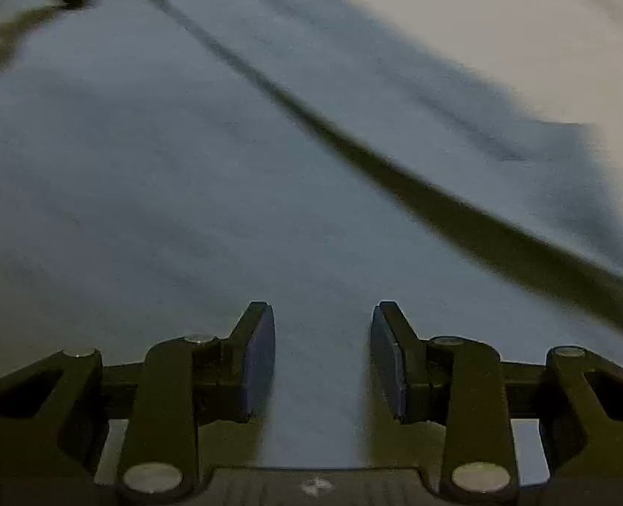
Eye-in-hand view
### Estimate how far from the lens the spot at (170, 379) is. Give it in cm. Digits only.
8

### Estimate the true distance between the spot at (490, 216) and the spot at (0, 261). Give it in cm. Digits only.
17

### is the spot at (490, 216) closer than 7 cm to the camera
no

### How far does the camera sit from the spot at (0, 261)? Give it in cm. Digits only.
18

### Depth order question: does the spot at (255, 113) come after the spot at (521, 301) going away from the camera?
yes

